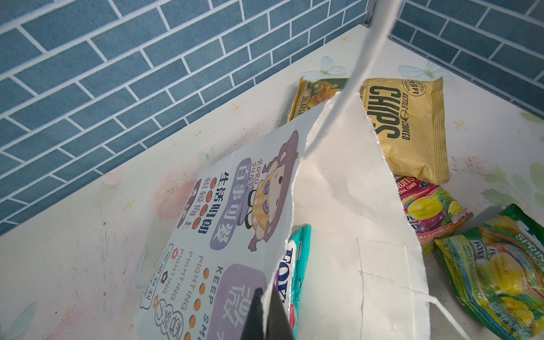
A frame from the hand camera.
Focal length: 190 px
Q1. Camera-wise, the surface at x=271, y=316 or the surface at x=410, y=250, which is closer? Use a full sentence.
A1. Comparing the surface at x=271, y=316 with the surface at x=410, y=250, the nearer to the camera is the surface at x=271, y=316.

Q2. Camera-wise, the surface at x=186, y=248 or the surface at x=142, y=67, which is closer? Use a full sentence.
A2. Comparing the surface at x=186, y=248 with the surface at x=142, y=67, the nearer to the camera is the surface at x=186, y=248.

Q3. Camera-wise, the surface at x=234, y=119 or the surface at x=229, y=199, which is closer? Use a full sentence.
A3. Comparing the surface at x=234, y=119 with the surface at x=229, y=199, the nearer to the camera is the surface at x=229, y=199.

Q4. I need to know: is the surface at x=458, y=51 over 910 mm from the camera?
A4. no

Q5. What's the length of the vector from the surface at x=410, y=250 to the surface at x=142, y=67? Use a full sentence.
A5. Between the surface at x=410, y=250 and the surface at x=142, y=67, the distance is 509 mm.

